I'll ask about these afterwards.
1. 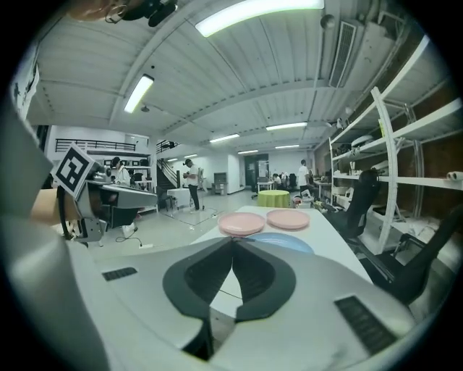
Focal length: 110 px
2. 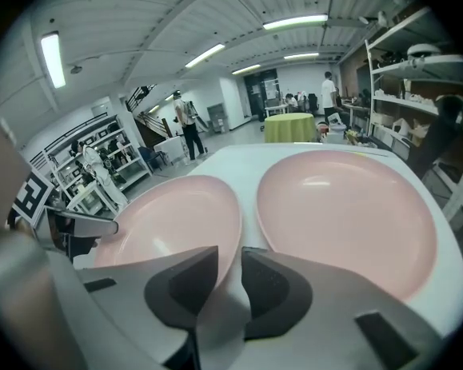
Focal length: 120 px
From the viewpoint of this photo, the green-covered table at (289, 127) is 1.15 m away.
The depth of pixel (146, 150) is 2.96 m.
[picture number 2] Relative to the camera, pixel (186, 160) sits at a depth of 3.23 m.
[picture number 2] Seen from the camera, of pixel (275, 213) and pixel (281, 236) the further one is pixel (275, 213).
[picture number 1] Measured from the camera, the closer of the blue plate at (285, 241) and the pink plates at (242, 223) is the blue plate.
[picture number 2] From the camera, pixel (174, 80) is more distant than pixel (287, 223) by 3.23 m.
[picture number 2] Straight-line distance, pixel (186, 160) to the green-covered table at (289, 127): 2.81 m.
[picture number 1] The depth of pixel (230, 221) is 0.59 m.
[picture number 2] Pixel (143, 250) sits 0.13 m from the camera.
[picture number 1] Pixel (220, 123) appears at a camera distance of 3.51 m.
